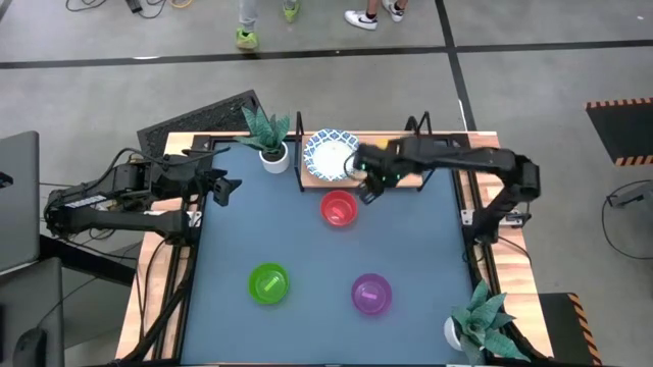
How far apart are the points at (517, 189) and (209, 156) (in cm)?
67.1
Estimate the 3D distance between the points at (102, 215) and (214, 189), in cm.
31.9
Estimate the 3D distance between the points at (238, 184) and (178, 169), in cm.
19.2
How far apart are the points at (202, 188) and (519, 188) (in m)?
0.692
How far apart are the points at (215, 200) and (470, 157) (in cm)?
56.4
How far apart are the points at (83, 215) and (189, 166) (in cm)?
34.3
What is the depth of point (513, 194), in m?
0.679
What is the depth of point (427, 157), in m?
0.663
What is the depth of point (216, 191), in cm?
74.5
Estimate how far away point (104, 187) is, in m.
0.664
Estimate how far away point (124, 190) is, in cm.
64.9
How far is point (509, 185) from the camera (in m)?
0.666
